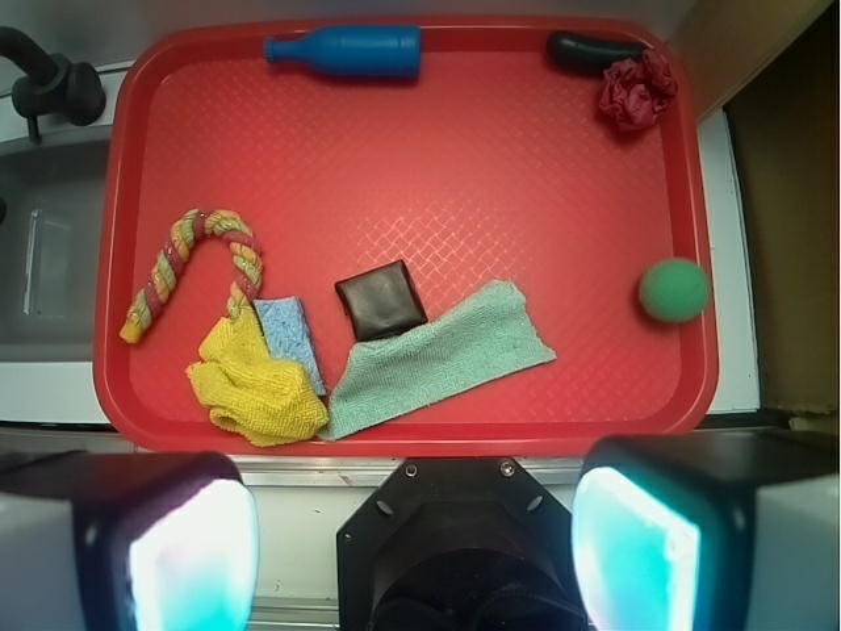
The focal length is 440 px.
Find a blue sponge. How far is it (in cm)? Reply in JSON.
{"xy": [292, 337], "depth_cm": 28.4}
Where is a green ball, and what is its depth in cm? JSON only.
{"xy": [673, 291], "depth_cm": 27.1}
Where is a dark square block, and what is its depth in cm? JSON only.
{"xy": [379, 297], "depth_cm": 28.6}
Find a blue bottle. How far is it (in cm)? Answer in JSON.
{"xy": [344, 50], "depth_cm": 29.9}
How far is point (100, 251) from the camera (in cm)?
29.1
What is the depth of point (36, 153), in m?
0.316
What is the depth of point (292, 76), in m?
0.318
